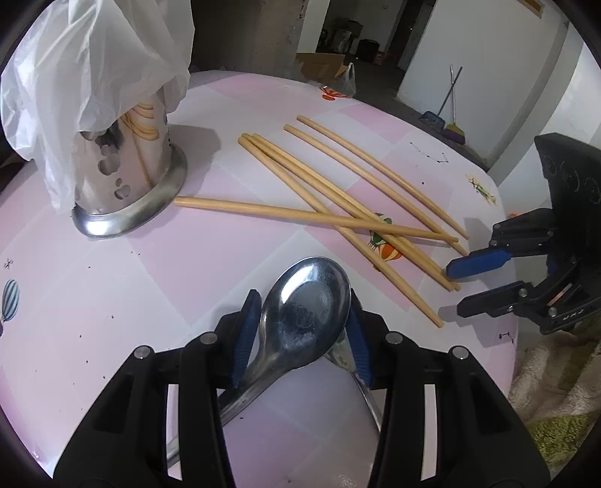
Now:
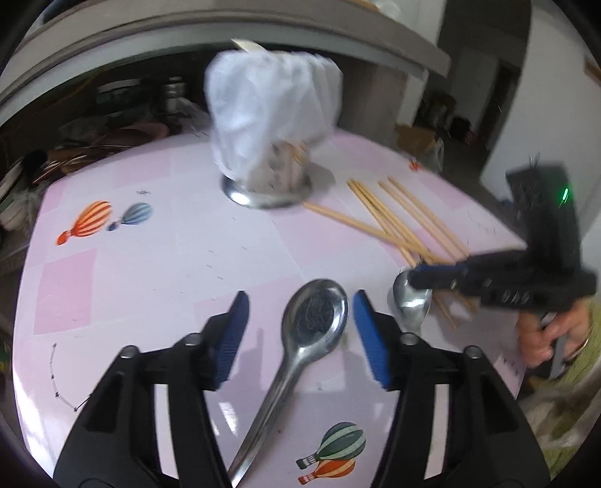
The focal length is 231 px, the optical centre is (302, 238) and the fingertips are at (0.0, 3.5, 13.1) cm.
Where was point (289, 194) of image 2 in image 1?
[151, 192]
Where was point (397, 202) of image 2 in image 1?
[317, 150]
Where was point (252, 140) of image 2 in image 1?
[53, 150]
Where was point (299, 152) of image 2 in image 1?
[142, 124]
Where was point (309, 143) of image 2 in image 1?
[157, 105]
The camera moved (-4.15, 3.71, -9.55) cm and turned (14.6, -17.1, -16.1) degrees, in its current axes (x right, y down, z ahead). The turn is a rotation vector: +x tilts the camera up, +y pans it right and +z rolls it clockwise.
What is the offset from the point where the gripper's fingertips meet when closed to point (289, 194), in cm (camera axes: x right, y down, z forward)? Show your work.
Match in image 1: (151, 192)
Lens distortion: too large to triangulate
Estimated depth ≈ 26.6 cm
Right of the camera = (x − centre x) × depth / focal length = (289 − 302) × 26.6 / 231 = -1.5 cm
Down from the camera = (y − centre y) × depth / focal length = (194 − 238) × 26.6 / 231 = -5.1 cm
Offset = (right, down, depth) − fingertips = (-1.5, -5.1, 26.6) − (0.0, 3.5, 13.1) = (-1.5, -8.6, 13.5) cm
Would closing now pinch that exact spot? no
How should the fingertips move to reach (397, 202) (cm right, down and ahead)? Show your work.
Match in image 1: (317, 150)
Lens distortion: small
Corrected for the turn = (317, 150) rotated by (-14.6, 17.1, 16.1) degrees = (403, 226)
Disparity in y = 226 − 202 = 24 px
Pixels from centre = 226 − 238 = -12 px
Depth = (focal length × move down − pixels from centre × move ahead) / disparity = (231 × 3.71 − (-12) × (-9.55)) / 24 = (857.01 − 114.6) / 24 = 742.41 / 24 = 30.9 cm
Right of the camera ≈ 13.6 cm
Down from the camera ≈ -5.3 cm
Offset = (right, down, depth) − fingertips = (13.6, -5.3, 30.9) − (0.0, 3.5, 13.1) = (13.6, -8.8, 17.8) cm
Would closing now pinch that exact spot? no
